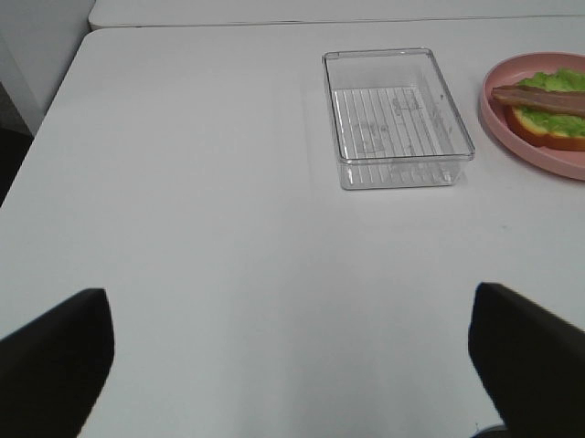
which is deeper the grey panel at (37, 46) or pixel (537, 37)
pixel (537, 37)
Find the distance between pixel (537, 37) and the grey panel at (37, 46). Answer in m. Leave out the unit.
0.67
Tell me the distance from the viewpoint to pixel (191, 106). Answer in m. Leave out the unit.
0.56
